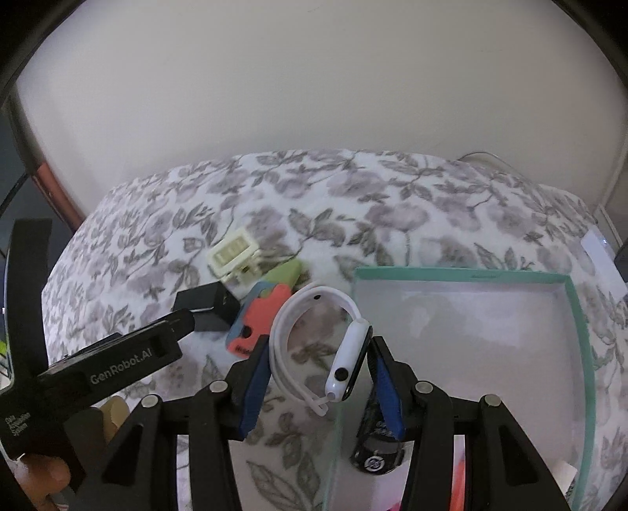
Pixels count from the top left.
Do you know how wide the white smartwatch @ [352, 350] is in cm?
4.9
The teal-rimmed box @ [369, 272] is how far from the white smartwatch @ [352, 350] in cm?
9.0
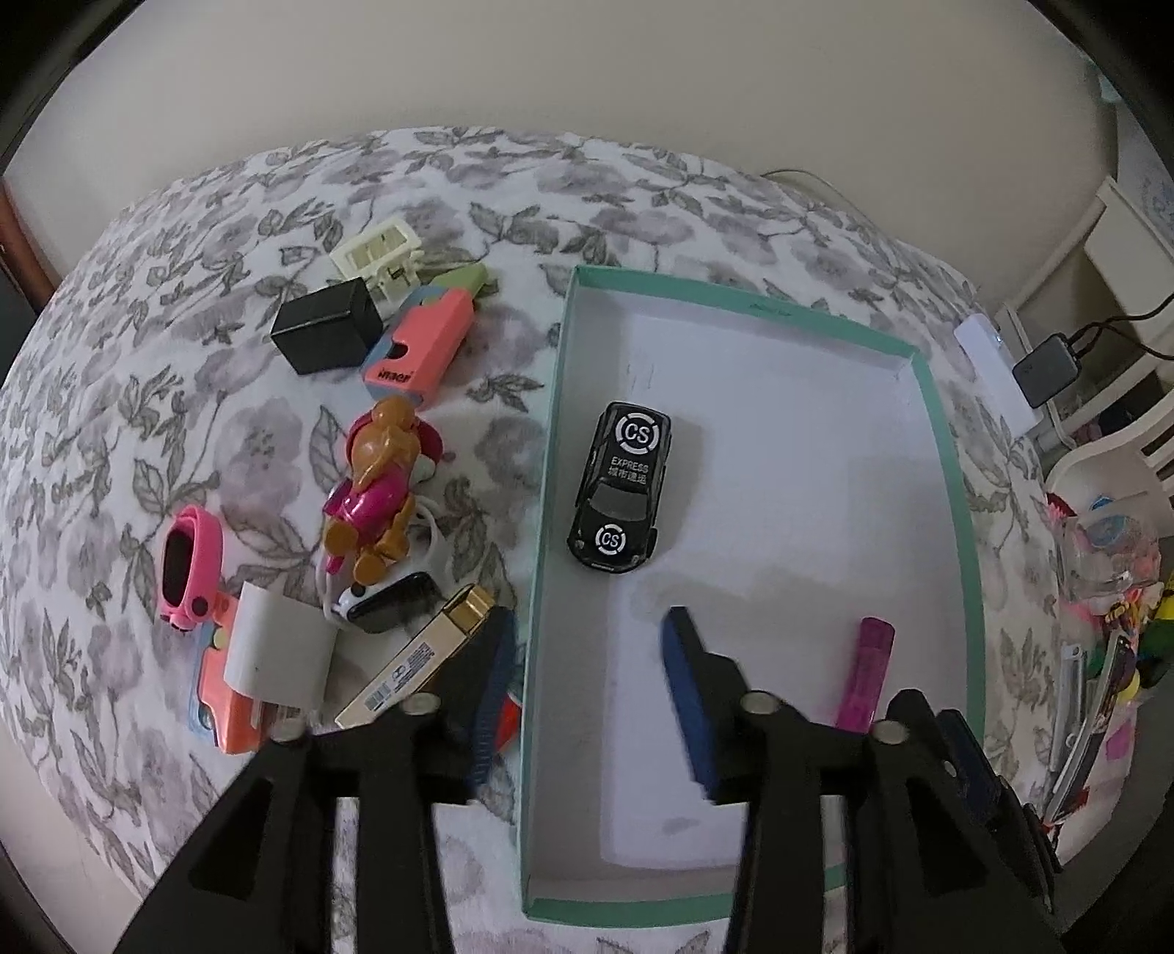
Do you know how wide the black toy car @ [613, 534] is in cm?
3.1
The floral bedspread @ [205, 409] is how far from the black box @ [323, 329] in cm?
10.7
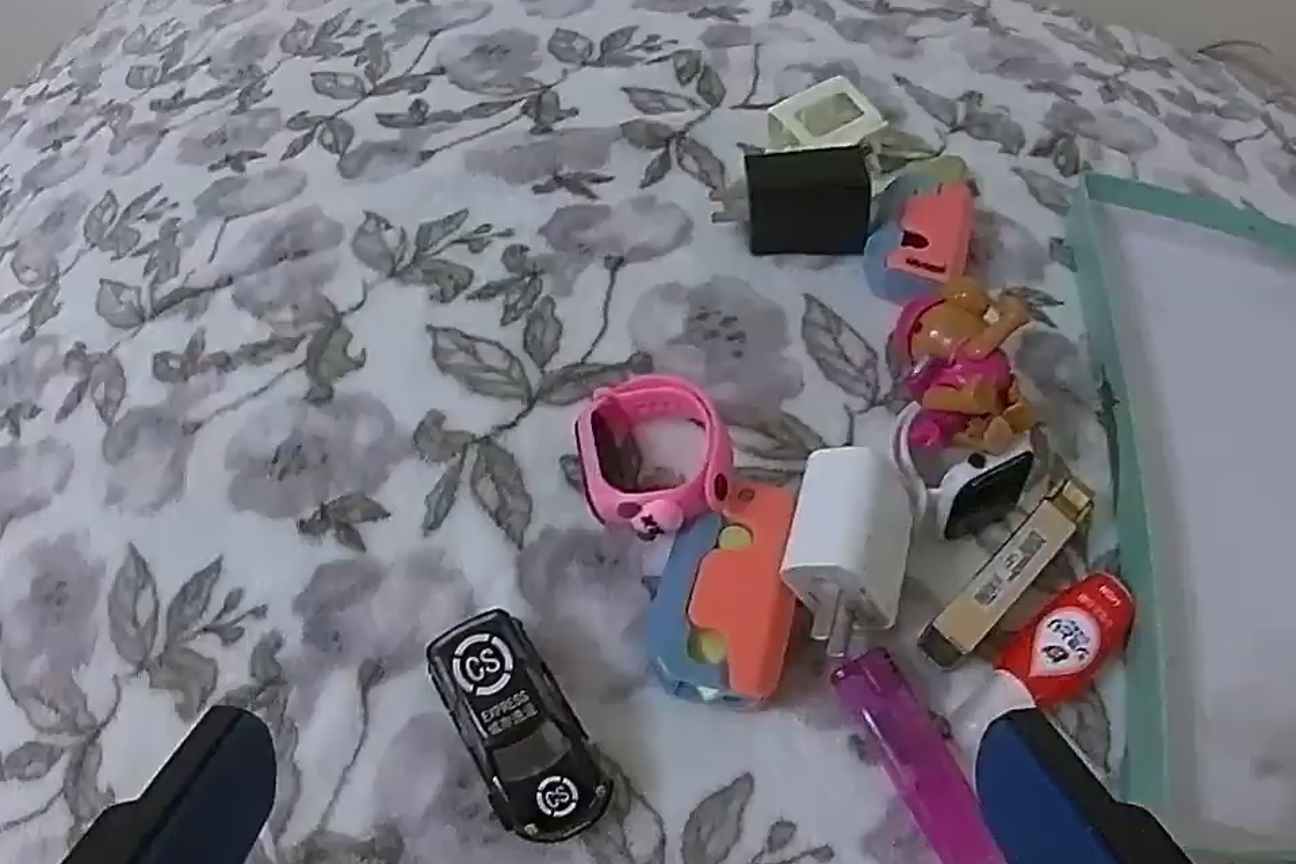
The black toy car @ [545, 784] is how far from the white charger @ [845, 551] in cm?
10.8
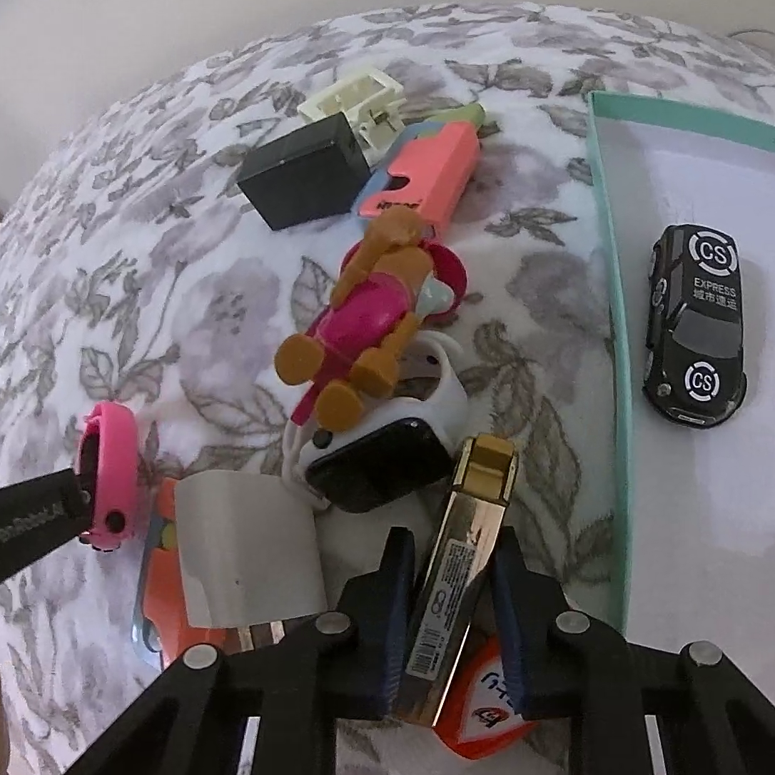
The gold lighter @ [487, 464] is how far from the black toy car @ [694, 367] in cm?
6.8
